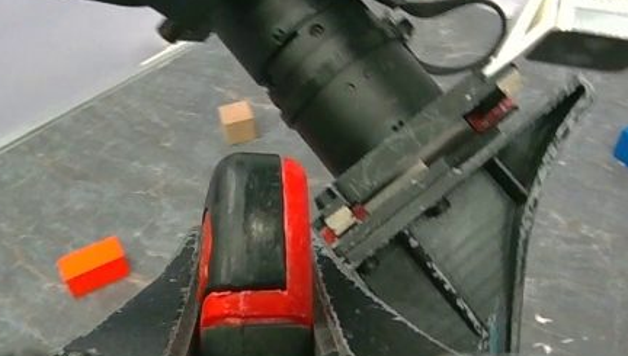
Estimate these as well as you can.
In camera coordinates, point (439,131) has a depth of twenty-three centimetres.
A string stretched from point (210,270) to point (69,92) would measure seventy-four centimetres.
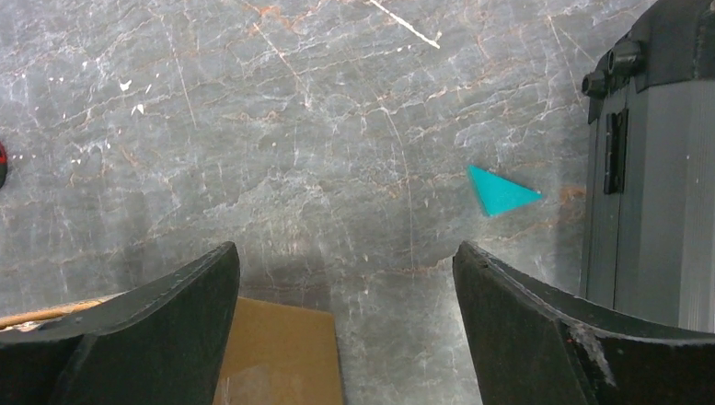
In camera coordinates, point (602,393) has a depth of six centimetres.
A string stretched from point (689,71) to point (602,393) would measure sixteen centimetres.
